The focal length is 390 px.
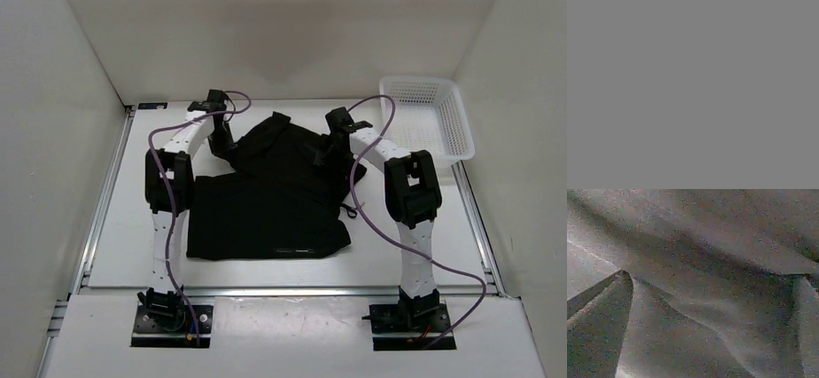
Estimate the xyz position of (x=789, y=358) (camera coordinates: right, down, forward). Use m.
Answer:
(0.038, 0.029, 0.153)

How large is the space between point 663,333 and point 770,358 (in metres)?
0.04

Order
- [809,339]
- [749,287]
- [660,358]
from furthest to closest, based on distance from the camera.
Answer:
1. [660,358]
2. [749,287]
3. [809,339]

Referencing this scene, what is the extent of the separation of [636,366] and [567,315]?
70 mm

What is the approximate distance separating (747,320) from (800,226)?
4.2 centimetres

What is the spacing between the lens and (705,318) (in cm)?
15.2

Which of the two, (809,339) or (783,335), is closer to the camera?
(809,339)

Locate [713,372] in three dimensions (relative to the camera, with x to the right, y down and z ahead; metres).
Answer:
(0.009, 0.037, 0.167)

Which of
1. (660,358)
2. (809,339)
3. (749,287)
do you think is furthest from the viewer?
(660,358)

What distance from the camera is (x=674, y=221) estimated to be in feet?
0.44

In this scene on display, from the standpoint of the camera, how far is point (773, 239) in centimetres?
12.8

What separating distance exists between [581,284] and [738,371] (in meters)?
0.07

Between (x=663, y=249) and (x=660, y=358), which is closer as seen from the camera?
(x=663, y=249)

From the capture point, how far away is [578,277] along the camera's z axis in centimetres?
16.1

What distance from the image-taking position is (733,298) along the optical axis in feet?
0.46

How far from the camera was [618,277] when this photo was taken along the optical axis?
0.455 ft

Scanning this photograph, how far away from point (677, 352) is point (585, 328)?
6.5cm

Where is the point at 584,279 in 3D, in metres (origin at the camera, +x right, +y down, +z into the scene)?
(-0.043, -0.002, 0.160)

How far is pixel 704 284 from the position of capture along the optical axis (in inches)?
5.54

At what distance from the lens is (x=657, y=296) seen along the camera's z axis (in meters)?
0.16

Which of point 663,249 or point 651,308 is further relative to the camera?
point 651,308

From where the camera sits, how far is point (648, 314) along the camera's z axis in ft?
0.53

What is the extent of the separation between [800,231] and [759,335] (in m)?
0.05
